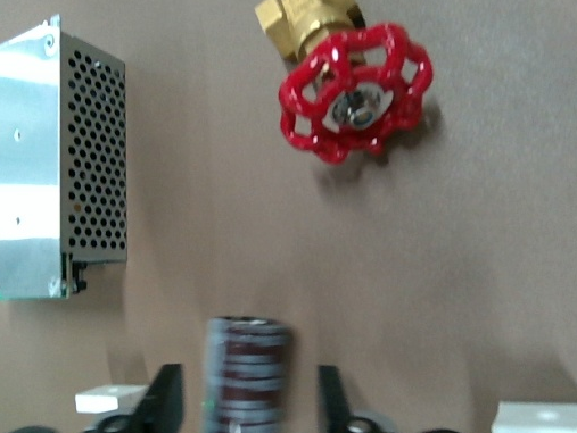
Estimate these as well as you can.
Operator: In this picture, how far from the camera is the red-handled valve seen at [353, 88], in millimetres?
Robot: Looks like 130mm.
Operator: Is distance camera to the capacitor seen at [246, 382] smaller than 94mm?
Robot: nope
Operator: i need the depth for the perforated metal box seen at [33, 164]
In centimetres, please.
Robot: I'd say 20.1cm.
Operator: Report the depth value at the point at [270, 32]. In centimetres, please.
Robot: Approximately 16.9cm.
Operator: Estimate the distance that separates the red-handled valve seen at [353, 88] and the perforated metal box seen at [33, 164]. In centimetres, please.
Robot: It's about 15.5cm.
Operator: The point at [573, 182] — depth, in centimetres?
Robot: Estimated at 14.1cm.
